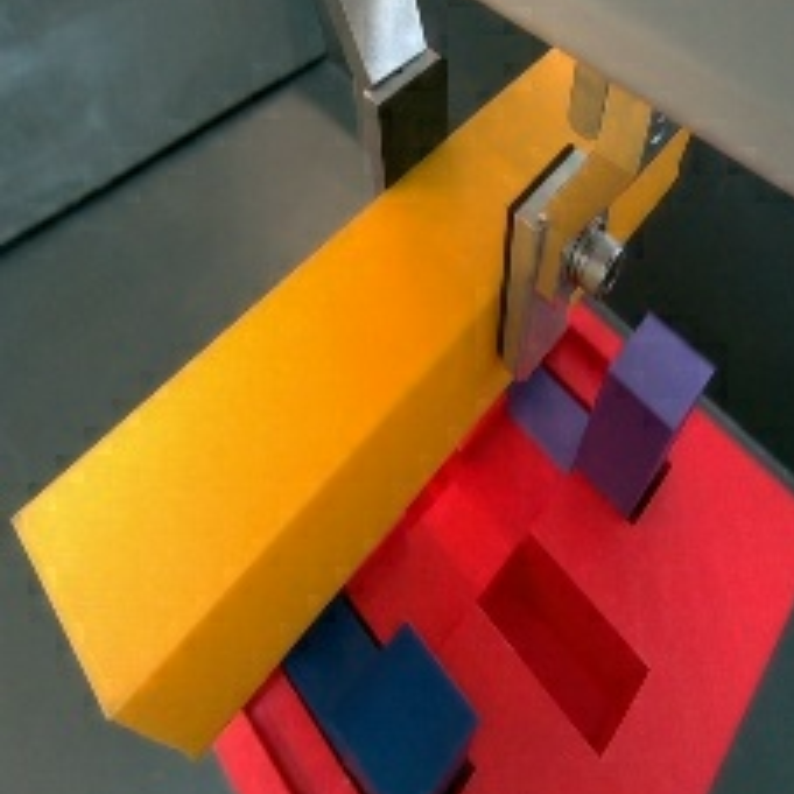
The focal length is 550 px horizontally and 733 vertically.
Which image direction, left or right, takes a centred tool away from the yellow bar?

right

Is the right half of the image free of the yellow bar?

yes

